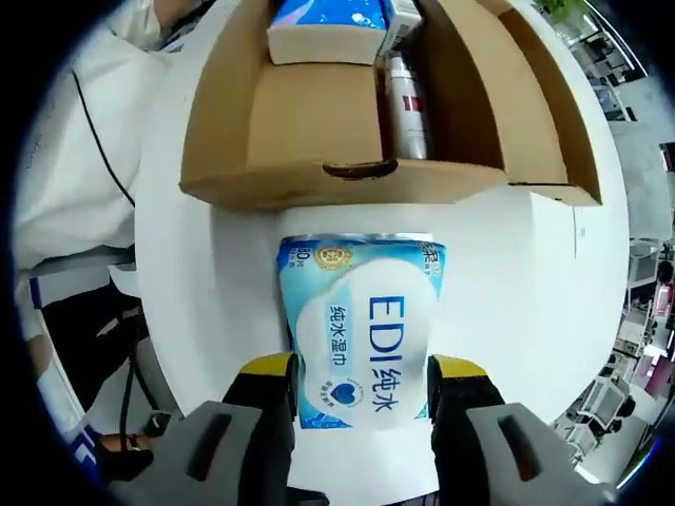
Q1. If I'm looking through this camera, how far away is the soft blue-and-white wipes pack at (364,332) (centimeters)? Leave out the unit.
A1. 10.8

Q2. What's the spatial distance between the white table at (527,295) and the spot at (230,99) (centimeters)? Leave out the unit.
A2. 34.6

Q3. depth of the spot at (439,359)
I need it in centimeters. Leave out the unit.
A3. 8.9

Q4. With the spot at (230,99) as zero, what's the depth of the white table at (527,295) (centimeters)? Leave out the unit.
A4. 10.3

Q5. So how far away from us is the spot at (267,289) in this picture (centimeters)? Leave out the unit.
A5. 16.9

